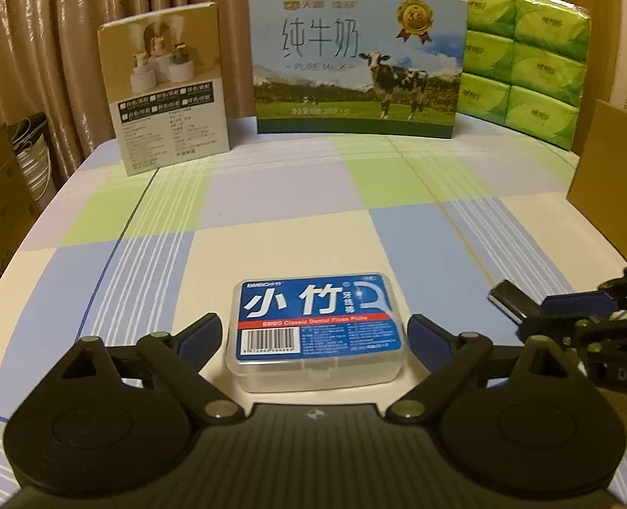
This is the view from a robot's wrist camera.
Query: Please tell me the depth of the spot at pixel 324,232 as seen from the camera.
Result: approx. 245 mm
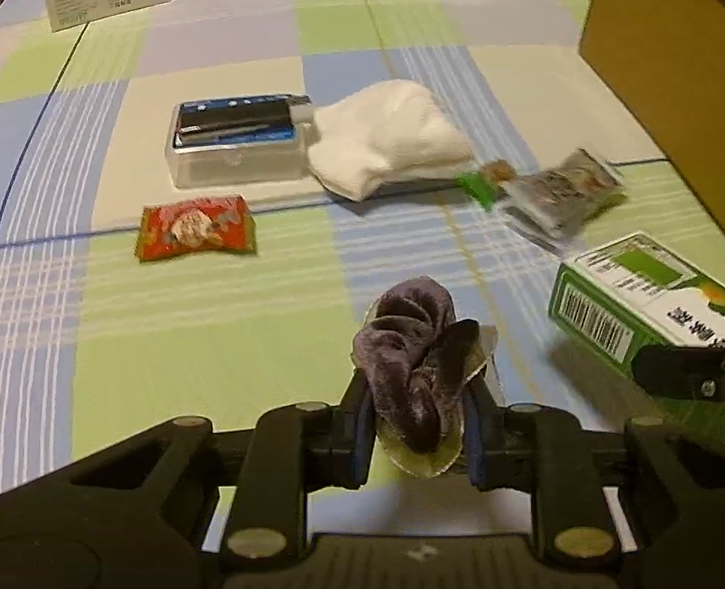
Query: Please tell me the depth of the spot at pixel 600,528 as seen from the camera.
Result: approx. 63 mm
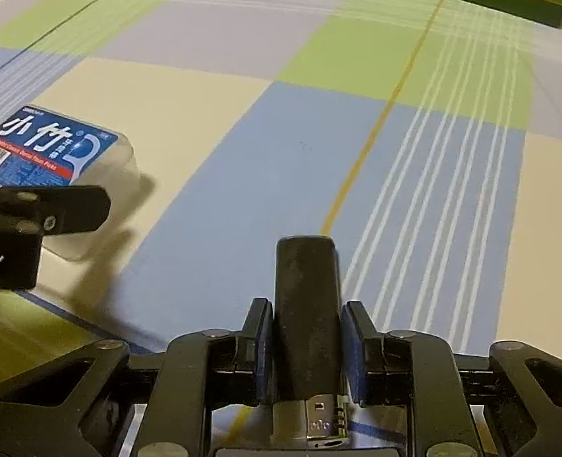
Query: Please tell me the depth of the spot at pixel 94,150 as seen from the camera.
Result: approx. 196 mm
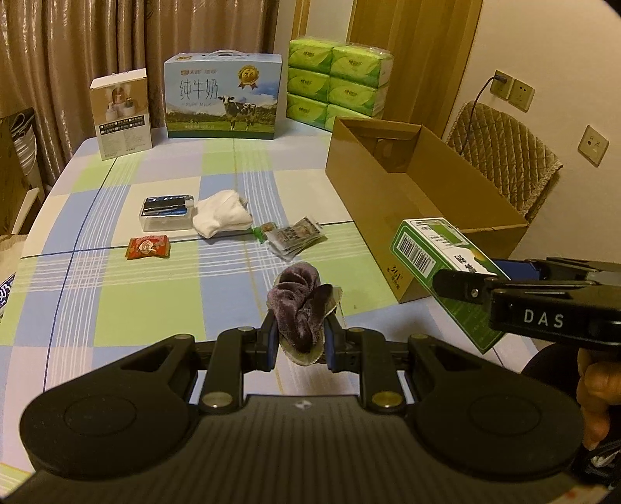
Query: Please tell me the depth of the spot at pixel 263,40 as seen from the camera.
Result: approx. 1209 mm
